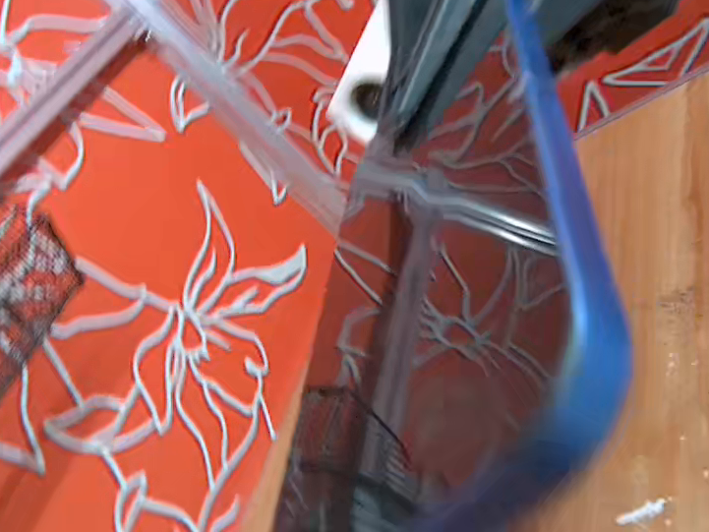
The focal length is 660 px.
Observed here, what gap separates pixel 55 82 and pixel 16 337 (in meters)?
0.256

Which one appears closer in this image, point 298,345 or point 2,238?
point 2,238

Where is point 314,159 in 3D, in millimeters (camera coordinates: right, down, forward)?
(-56, -137, 900)

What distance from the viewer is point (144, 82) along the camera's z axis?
31.33 inches

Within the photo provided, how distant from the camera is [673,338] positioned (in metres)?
0.428

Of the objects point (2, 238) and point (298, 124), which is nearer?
point (2, 238)

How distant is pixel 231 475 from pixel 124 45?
1.568 feet

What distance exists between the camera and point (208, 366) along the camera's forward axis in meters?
0.739

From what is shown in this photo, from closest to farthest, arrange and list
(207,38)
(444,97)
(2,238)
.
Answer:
1. (444,97)
2. (2,238)
3. (207,38)

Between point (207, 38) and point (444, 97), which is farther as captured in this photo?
point (207, 38)

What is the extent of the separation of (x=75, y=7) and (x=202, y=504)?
1.784 ft

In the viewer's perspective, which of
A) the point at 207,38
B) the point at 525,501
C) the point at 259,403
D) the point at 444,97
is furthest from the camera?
the point at 207,38

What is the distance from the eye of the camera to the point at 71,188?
68.8cm

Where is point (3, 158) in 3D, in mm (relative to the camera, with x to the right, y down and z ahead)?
(-336, -96, 618)

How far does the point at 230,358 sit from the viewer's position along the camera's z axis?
75.9 cm

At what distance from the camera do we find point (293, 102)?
2.769ft

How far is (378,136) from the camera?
7.05 inches

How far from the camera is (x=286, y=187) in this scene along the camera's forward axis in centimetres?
90.6

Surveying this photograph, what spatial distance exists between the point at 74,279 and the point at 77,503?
20.1cm

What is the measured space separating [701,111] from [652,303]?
18.4 centimetres

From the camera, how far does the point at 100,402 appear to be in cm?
64.2

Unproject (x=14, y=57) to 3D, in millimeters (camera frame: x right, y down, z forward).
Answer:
(-359, -206, 681)

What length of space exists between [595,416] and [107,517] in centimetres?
64.2
